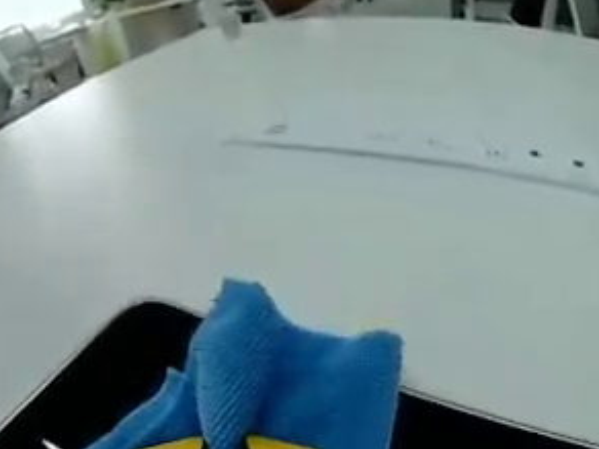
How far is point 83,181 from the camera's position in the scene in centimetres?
32.4

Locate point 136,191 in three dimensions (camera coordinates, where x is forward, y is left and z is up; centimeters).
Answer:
(29.4, 11.6, 2.4)

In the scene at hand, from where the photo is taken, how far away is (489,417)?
0.125 metres

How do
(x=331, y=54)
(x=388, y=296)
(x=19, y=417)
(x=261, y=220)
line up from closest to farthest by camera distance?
(x=19, y=417)
(x=388, y=296)
(x=261, y=220)
(x=331, y=54)

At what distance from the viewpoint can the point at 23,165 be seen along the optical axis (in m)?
0.388

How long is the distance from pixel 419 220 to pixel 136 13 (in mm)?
3700

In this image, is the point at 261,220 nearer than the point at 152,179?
Yes

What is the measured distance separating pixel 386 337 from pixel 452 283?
2.65 inches

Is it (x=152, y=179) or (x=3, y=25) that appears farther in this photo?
(x=3, y=25)

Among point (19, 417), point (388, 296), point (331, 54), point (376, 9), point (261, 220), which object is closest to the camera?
point (19, 417)

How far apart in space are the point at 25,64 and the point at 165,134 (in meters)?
3.560

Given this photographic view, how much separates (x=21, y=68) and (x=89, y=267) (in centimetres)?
368.6

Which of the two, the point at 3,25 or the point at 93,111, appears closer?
the point at 93,111

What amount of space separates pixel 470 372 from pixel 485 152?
183mm

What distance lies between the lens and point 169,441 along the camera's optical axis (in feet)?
0.350

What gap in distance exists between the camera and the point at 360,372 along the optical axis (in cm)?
12.4

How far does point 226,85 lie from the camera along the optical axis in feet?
1.622

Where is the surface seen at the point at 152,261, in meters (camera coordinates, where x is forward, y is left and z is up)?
(0.222, 0.078, -0.020)

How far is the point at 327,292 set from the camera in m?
0.191

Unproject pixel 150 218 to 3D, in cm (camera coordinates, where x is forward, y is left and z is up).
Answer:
(26.0, 9.3, 0.4)

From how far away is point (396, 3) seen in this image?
7.259ft

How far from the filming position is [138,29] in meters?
3.223

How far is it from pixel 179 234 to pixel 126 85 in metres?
0.467
